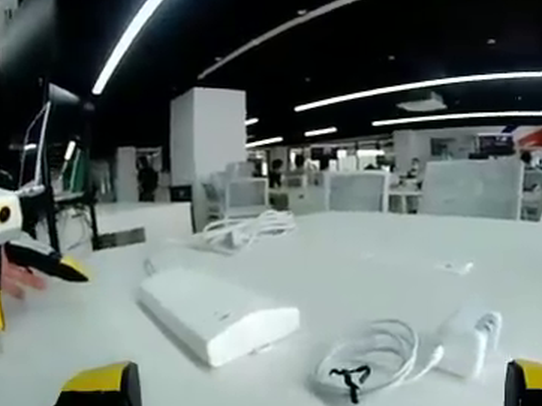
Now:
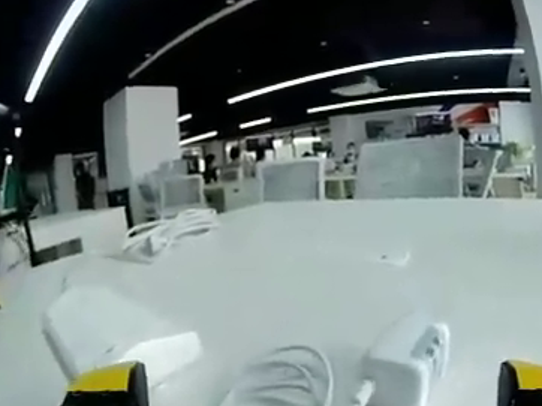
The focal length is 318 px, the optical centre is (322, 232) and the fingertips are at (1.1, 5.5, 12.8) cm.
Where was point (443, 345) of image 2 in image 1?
[496, 326]
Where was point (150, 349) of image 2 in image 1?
[261, 317]
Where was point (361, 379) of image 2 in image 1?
[435, 345]
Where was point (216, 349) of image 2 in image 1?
[313, 323]
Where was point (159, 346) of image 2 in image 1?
[269, 315]
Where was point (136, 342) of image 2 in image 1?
[247, 312]
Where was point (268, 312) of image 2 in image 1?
[354, 300]
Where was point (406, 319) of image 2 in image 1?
[468, 308]
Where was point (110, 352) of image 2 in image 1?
[224, 319]
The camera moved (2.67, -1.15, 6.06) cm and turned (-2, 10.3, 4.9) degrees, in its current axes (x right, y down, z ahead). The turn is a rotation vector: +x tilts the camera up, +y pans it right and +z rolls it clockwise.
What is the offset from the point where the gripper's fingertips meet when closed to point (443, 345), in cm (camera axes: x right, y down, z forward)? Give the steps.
Match in image 1: (496, 326)
Lens distortion: significant, but it mostly cancels in the depth
With the camera's turn undone = (496, 326) rotated by (2, -10.3, -4.9) degrees = (433, 296)
Parallax in y = 296 - 345 = -49 px
Pixels from centre = 296 - 232 = 64 px
Depth = (focal length · move down - pixels from centre · move ahead) / parallax = (318 · (-1.15) - 64 · 6.06) / (-49) = (-365.7 - 387.84) / (-49) = -753.54 / (-49) = 15.4 cm
Right of the camera ≈ 6.5 cm
Down from the camera ≈ 6.1 cm
From the fingertips = (right, down, depth) - fingertips = (6.5, 6.1, 15.4) - (1.1, 5.5, 12.8) = (5.4, 0.6, 2.6) cm
Between the fingers? no
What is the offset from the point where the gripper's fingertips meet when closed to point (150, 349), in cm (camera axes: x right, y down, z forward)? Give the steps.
Match in image 1: (261, 317)
Lens distortion: too large to triangulate
Depth by eye ≈ 17.5 cm
Right of the camera ≈ -11.2 cm
Down from the camera ≈ 7.7 cm
From the fingertips = (right, down, depth) - fingertips = (-11.2, 7.7, 17.5) - (1.1, 5.5, 12.8) = (-12.3, 2.2, 4.7) cm
Between the fingers? no
